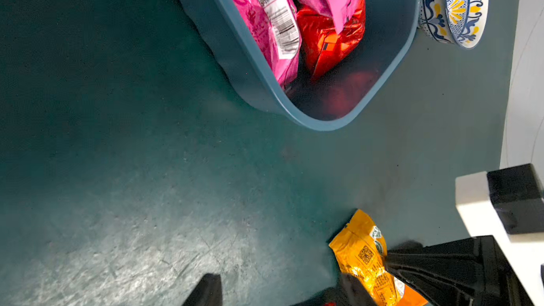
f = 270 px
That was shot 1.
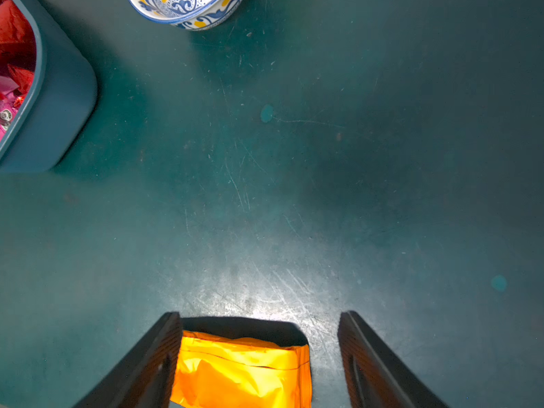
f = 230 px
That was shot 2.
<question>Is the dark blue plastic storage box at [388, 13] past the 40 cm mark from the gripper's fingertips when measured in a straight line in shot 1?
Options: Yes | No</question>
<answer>No</answer>
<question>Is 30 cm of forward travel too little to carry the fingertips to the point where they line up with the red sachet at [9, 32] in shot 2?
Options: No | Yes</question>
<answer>No</answer>
